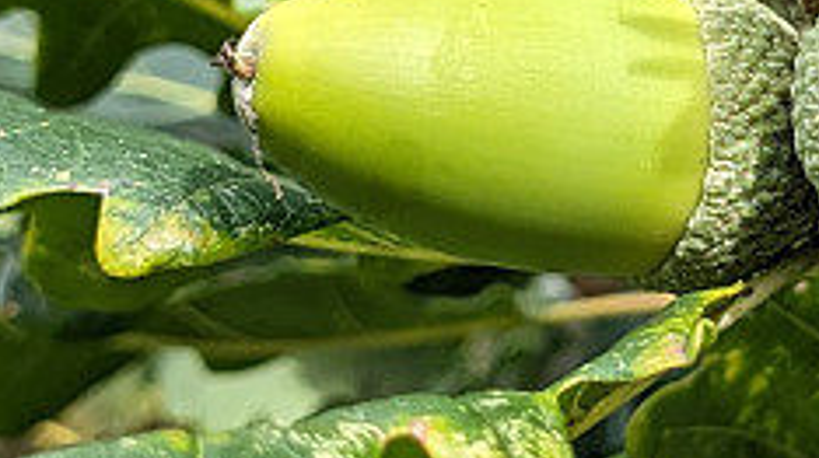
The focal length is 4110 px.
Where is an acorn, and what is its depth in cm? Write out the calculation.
Pixel: (540, 117)
Edges: (232, 68), (792, 159)
Size in pixels = √((792 − 232)² + (159 − 68)²) = 567 px
True size ≈ 3.0 cm
Distance from the camera = focal length × true size ÷ size in pixels = 4110 × 3.0 ÷ 567 = 21.7 cm
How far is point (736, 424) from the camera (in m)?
0.25
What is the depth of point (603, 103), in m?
0.22
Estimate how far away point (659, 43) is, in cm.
22.0
